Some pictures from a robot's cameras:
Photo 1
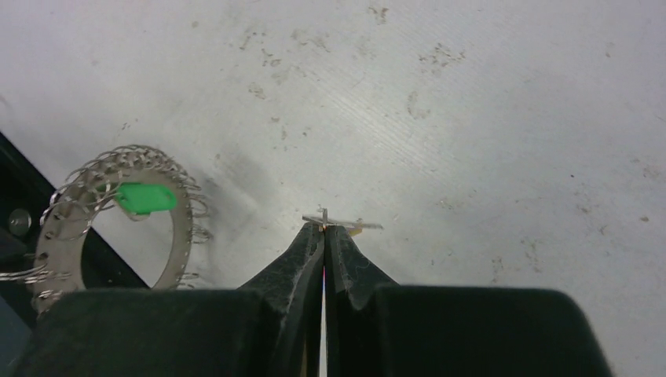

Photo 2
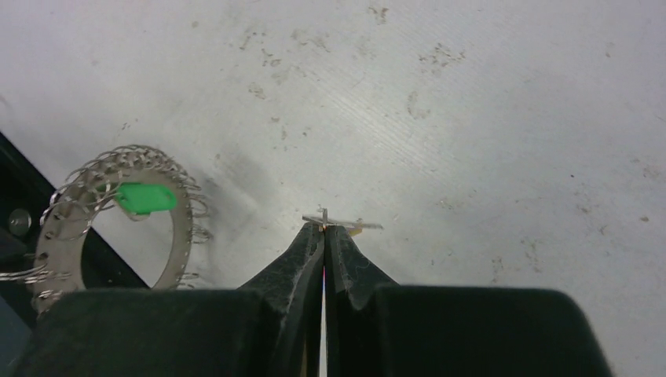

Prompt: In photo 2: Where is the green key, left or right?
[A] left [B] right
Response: A

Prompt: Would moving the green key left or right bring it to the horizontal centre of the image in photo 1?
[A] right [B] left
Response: A

